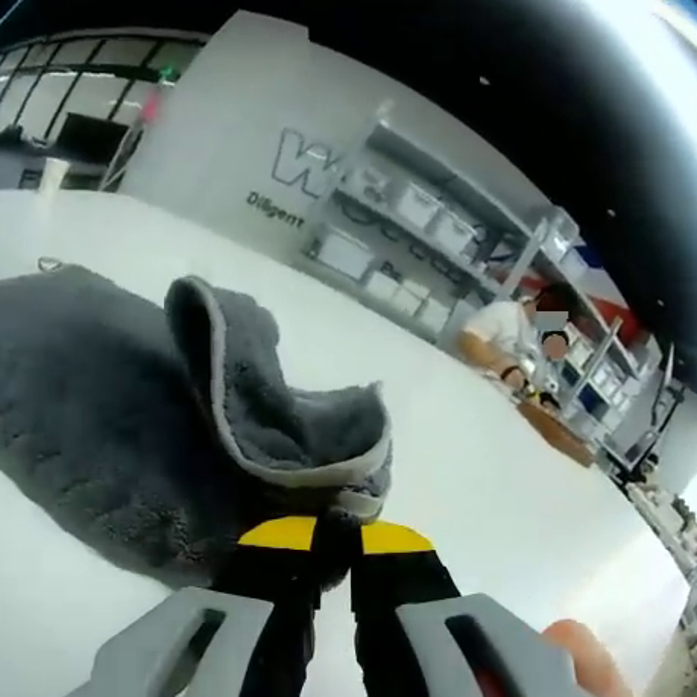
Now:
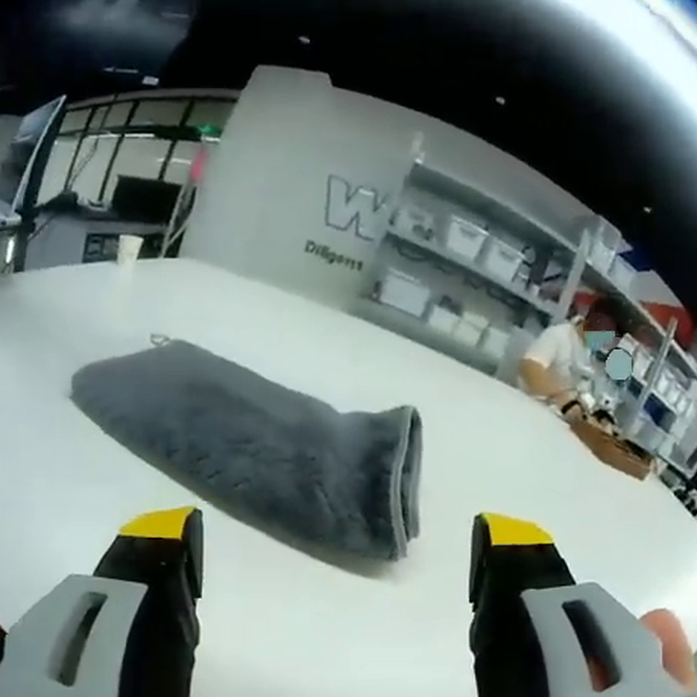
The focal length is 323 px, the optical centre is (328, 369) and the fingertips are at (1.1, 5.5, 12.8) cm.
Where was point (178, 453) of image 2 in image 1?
[0, 418]
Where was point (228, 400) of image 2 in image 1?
[106, 341]
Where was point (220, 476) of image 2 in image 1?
[54, 462]
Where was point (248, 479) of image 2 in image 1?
[97, 473]
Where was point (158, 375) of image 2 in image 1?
[30, 306]
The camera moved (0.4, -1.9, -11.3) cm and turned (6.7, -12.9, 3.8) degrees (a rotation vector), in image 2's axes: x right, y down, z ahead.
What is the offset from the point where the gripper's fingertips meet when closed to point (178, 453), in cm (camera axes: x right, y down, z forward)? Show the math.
Same point in image 1: (0, 418)
Lens distortion: too large to triangulate
Depth ≈ 22.9 cm
Right of the camera ≈ -11.8 cm
Down from the camera ≈ 6.6 cm
From the fingertips = (right, down, depth) - fingertips = (-11.8, 6.6, 22.9) - (1.1, 5.5, 12.8) = (-12.9, 1.1, 10.1) cm
Would closing now pinch that exact spot? no
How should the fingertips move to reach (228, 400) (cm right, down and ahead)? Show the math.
Same point in image 1: (106, 341)
Lens distortion: too large to triangulate
Depth ≈ 31.5 cm
Right of the camera ≈ -10.1 cm
Down from the camera ≈ 3.1 cm
From the fingertips = (right, down, depth) - fingertips = (-10.1, 3.1, 31.5) - (1.1, 5.5, 12.8) = (-11.2, -2.4, 18.7) cm
Would closing now pinch that exact spot? no
